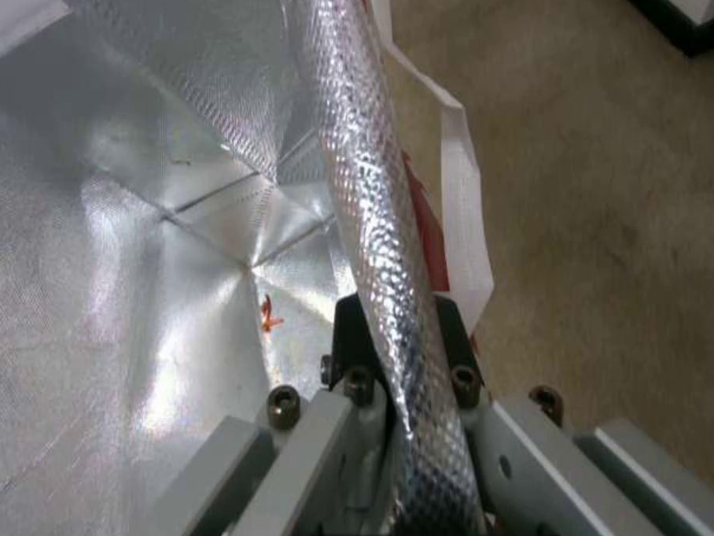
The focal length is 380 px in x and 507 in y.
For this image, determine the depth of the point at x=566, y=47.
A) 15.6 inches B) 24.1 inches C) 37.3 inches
C) 37.3 inches
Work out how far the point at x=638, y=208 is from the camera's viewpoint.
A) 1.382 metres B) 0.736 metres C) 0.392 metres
B) 0.736 metres
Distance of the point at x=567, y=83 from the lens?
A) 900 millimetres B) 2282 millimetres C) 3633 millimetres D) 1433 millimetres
A) 900 millimetres
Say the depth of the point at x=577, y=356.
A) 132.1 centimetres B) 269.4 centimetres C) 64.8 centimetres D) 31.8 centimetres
C) 64.8 centimetres
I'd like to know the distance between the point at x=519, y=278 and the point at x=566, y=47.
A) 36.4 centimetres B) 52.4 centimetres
B) 52.4 centimetres
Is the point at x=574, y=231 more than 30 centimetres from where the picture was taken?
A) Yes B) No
A) Yes
